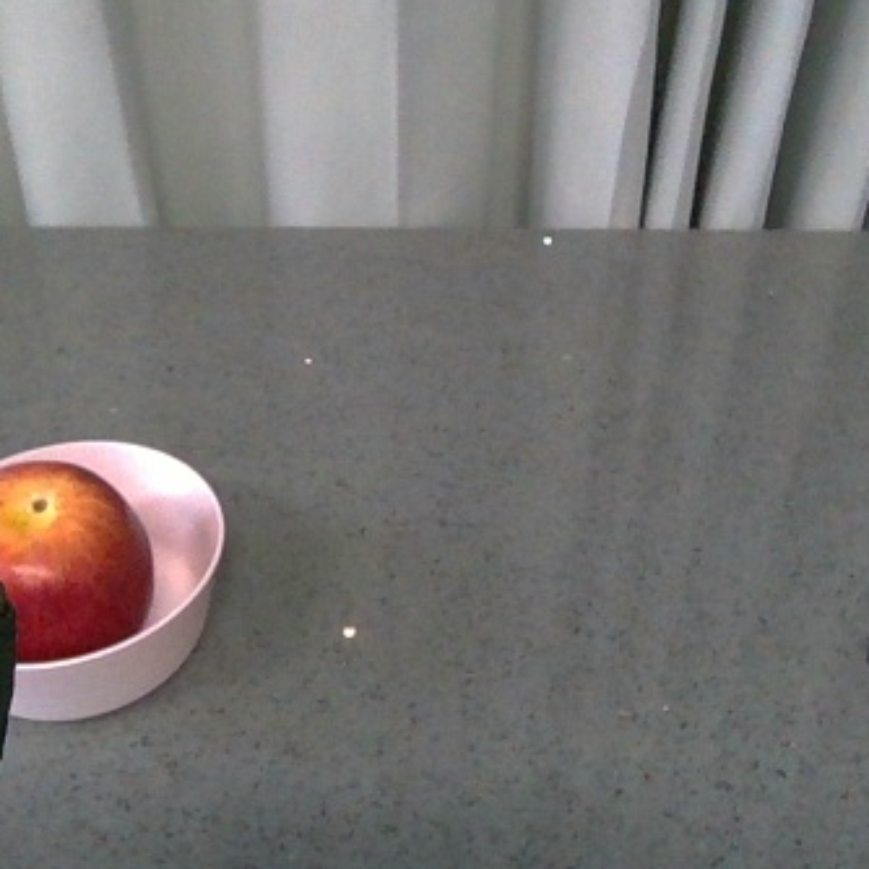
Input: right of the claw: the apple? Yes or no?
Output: no
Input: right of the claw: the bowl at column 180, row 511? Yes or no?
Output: no
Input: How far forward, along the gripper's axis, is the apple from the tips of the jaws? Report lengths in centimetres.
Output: 20.6
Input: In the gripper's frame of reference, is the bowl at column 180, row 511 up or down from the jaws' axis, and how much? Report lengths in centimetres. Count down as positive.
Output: 18.6
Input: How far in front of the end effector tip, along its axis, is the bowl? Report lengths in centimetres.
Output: 25.9
